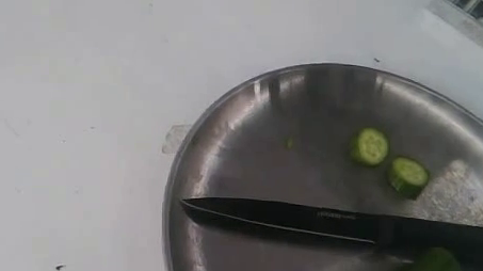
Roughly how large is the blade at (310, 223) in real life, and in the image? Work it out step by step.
True size ~ 11.0 cm
Edge pixels: (185, 209), (378, 232)
Size in pixels = sqrt((378 - 185)**2 + (232 - 209)**2) = 194 px
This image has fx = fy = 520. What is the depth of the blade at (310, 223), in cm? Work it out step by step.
Depth = focal length * true size / size in pixels = 520 * 11.0 / 194 = 29.5 cm
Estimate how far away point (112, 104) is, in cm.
34.4
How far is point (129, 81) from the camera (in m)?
0.35
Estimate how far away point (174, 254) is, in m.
0.29
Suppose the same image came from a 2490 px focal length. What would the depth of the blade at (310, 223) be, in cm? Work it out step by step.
Depth = focal length * true size / size in pixels = 2490 * 11.0 / 194 = 141.2 cm
